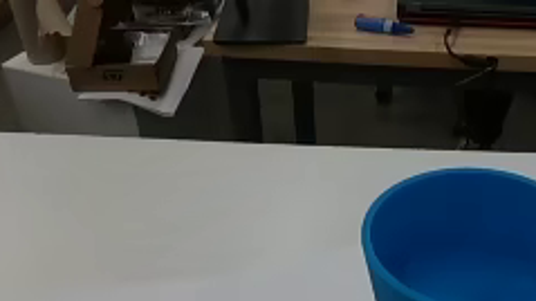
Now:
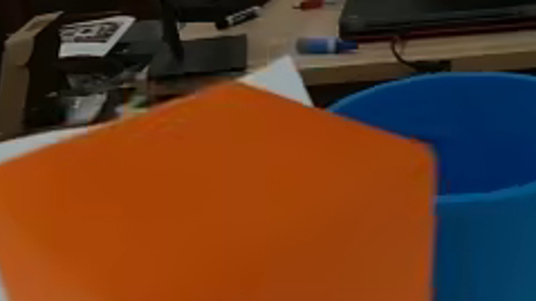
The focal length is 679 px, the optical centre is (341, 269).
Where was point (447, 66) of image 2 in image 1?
[494, 64]
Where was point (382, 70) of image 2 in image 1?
[433, 59]
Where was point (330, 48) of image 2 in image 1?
[387, 28]
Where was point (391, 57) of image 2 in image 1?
[442, 47]
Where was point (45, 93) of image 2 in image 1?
[111, 25]
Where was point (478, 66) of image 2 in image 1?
[524, 66]
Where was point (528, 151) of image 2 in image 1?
[534, 240]
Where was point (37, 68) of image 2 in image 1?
[108, 7]
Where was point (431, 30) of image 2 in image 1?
[485, 21]
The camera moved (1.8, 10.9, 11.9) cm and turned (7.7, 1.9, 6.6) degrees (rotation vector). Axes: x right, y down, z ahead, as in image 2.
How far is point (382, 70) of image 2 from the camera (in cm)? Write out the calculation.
Match in image 1: (433, 59)
Lens distortion: small
Without the rotation = (433, 59) rotated by (-7.7, -1.9, -6.6) degrees = (389, 148)
Parallax in y = 148 - 70 = 78 px
Pixels from centre = 148 - 269 = -121 px
Depth = (focal length · move down - pixels from centre · move ahead) / parallax = (679 · 10.9 - (-121) · 11.9) / 78 = (7401.1 - (-1439.9)) / 78 = 8841 / 78 = 113.3 cm
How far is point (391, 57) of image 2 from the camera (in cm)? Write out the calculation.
Match in image 1: (442, 47)
Lens distortion: small
Without the rotation = (442, 47) rotated by (-7.7, -1.9, -6.6) degrees = (396, 136)
Parallax in y = 136 - 57 = 79 px
Pixels from centre = 136 - 269 = -133 px
Depth = (focal length · move down - pixels from centre · move ahead) / parallax = (679 · 10.9 - (-133) · 11.9) / 79 = (7401.1 - (-1582.7)) / 79 = 8983.8 / 79 = 113.7 cm
